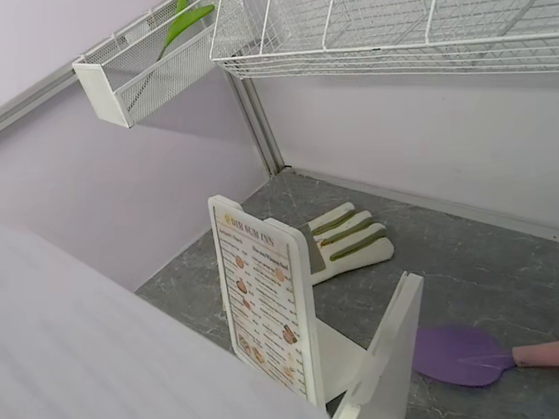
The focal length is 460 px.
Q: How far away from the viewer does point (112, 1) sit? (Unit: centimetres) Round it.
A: 75
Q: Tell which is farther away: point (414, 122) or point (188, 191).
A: point (188, 191)
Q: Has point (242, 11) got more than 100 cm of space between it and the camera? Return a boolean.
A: false
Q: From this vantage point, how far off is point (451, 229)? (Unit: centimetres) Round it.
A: 72
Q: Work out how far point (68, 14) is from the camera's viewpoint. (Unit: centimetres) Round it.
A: 71
